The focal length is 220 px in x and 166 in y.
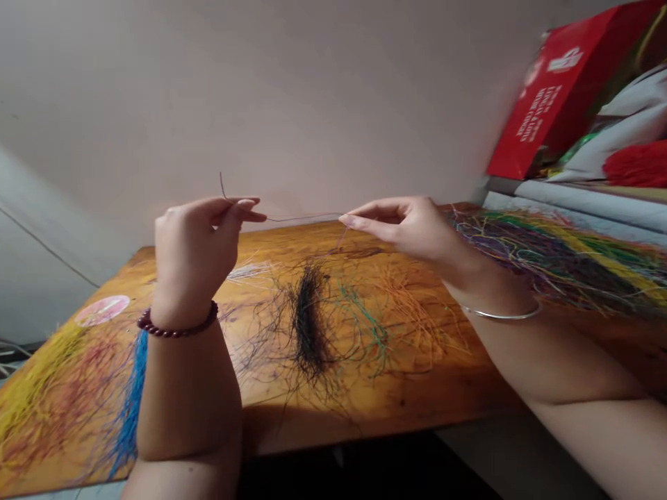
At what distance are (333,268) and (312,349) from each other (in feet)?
0.836

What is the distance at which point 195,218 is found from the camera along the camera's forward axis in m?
0.154

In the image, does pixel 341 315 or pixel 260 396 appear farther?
pixel 341 315

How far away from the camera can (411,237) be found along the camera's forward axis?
0.689 feet

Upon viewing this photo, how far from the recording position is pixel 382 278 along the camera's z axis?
50.6 cm

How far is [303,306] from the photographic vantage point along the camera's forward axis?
42.4cm

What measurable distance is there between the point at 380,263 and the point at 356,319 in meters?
0.200

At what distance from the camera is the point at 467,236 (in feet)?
1.763

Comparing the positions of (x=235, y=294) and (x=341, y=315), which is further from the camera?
(x=235, y=294)

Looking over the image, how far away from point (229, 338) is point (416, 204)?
0.403m

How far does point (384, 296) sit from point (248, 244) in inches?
17.45

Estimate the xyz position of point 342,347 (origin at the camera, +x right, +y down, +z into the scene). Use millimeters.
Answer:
(13, 208, 357)

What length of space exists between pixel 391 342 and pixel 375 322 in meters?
0.048

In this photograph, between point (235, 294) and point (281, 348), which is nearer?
point (281, 348)

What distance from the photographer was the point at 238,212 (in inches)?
7.53

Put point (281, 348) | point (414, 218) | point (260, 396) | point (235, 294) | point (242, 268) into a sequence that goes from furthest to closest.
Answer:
point (242, 268) → point (235, 294) → point (281, 348) → point (260, 396) → point (414, 218)

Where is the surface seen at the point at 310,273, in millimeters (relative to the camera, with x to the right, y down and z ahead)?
(-58, 75, 515)

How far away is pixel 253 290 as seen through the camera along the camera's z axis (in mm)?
481

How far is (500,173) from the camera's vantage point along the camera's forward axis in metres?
0.800

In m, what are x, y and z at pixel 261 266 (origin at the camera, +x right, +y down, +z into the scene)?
(-0.191, 0.059, 0.555)

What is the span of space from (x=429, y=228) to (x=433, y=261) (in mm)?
40

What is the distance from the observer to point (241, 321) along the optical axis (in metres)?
0.401

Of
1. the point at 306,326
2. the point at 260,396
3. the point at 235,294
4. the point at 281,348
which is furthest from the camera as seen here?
the point at 235,294
